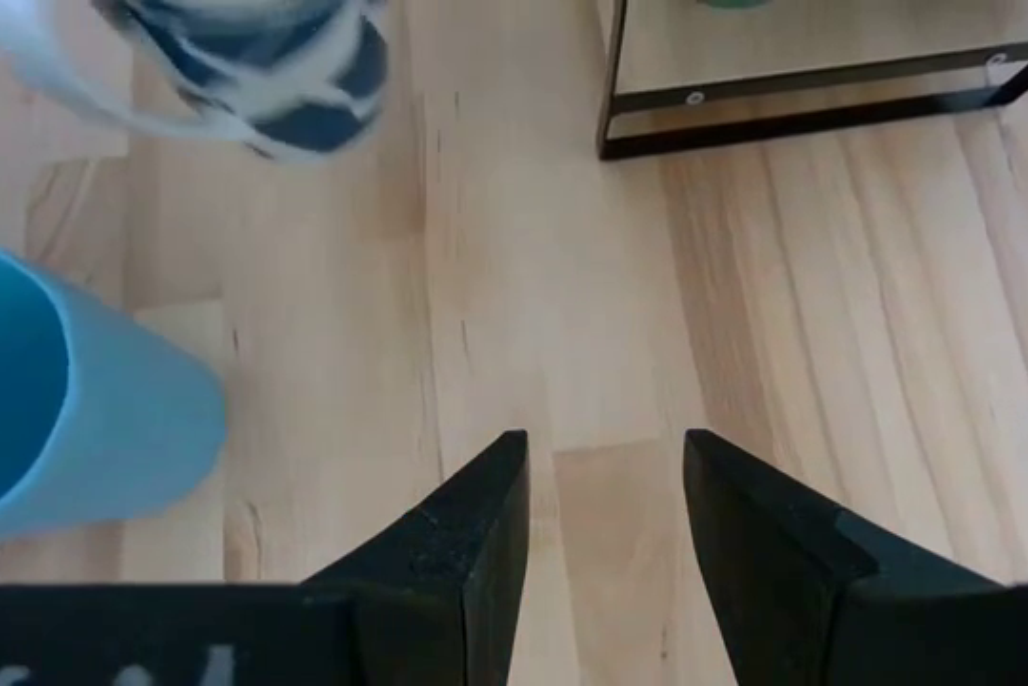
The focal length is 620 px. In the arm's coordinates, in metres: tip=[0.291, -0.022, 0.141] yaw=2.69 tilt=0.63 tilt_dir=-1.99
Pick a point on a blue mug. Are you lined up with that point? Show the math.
Blue mug: at (88, 408)
Where the gripper would land if lowered vertically: (589, 494)
Offset right in the picture ≈ -0.146 m
Offset up in the picture ≈ 0.018 m
Picture right, in the arm's axes = (cos(yaw), sin(yaw)) = (cos(2.69), sin(2.69)) = (-0.900, 0.436)
Picture up, in the arm's axes = (-sin(yaw), cos(yaw)) = (-0.436, -0.900)
Move = offset right × picture right + offset up × picture up = -0.146 × (-0.900, 0.436) + 0.018 × (-0.436, -0.900) = (0.124, -0.080) m
Target = tip + move = (0.291, -0.022) + (0.124, -0.080) = (0.415, -0.102) m
Length of the move = √(0.124² + (-0.080)²) = 0.148 m
Lined up (within 0.02 m)? 0.148 ≥ 0.02, so no
